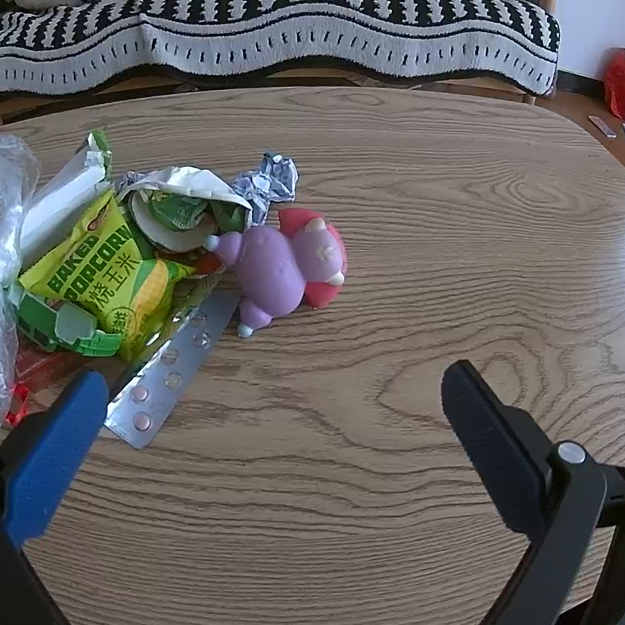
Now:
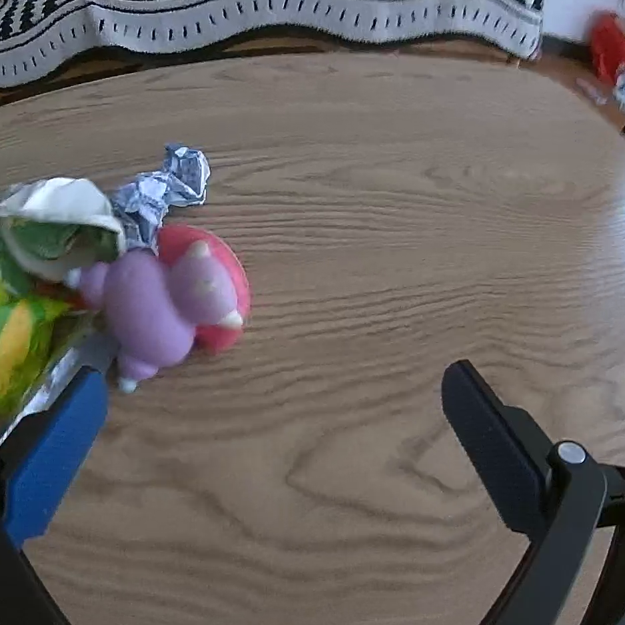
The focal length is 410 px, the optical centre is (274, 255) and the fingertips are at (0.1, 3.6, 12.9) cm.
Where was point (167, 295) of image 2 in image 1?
[291, 257]
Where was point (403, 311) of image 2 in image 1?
[453, 284]
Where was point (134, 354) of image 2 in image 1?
[259, 304]
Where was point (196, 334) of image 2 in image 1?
[305, 291]
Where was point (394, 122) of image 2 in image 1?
[436, 147]
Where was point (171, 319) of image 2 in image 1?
[293, 276]
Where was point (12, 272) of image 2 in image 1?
[141, 240]
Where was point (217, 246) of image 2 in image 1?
[328, 224]
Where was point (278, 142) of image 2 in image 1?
[344, 158]
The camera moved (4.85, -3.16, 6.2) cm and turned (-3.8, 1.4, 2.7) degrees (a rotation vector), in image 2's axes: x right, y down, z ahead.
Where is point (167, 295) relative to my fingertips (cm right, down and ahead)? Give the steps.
Match in image 1: (291, 257)
Lens distortion: small
Without the rotation = (291, 257) rotated by (3.8, -1.4, -2.7) degrees = (280, 229)
Parallax in x = 280 - 167 = 113 px
Pixels from centre = 280 - 274 = 6 px
Depth = (focal length * move right - pixels from centre * move ahead) / parallax = (410 * 4.85 - 6 * 6.2) / 113 = (1988.5 - 37.2) / 113 = 1951.3 / 113 = 17.3 cm
Right of the camera ~ -4.7 cm
Down from the camera ~ 1.7 cm
Offset = (right, down, depth) - fingertips = (-4.7, 1.7, 17.3) - (0.1, 3.6, 12.9) = (-4.8, -1.9, 4.4) cm
Between the fingers? no
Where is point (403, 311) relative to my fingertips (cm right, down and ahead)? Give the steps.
Match in image 1: (453, 284)
Lens distortion: large, but it mostly cancels out here
Without the rotation = (453, 284) rotated by (3.8, -1.4, -2.7) degrees = (441, 248)
Parallax in y = 248 - 311 = -63 px
Pixels from centre = 248 - 255 = -7 px
Depth = (focal length * move down - pixels from centre * move ahead) / parallax = (410 * (-3.16) - (-7) * 6.2) / (-63) = (-1295.6 - (-43.4)) / (-63) = -1252.2 / (-63) = 19.9 cm
Right of the camera ~ 6.5 cm
Down from the camera ~ 2.9 cm
Offset = (right, down, depth) - fingertips = (6.5, 2.9, 19.9) - (0.1, 3.6, 12.9) = (6.4, -0.7, 7.0) cm
Between the fingers? no
